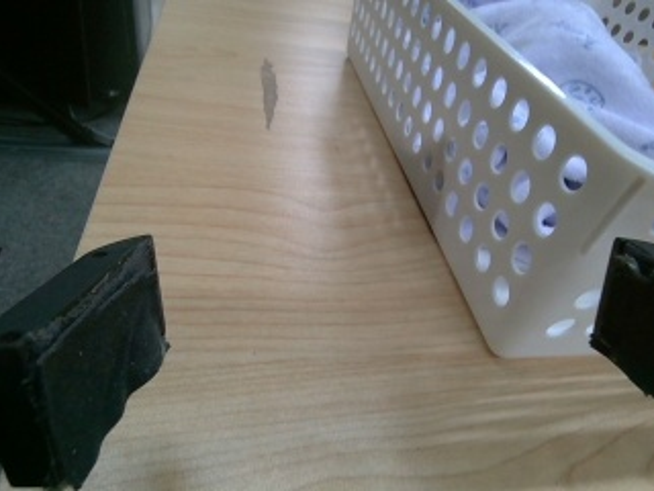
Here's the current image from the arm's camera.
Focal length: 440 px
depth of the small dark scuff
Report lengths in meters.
0.26

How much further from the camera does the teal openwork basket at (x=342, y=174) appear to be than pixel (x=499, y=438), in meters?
not visible

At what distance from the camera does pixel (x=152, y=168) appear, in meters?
0.19

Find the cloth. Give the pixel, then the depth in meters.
(x=593, y=62), 0.20m

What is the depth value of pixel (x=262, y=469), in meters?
0.11

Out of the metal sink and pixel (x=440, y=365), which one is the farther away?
not in view

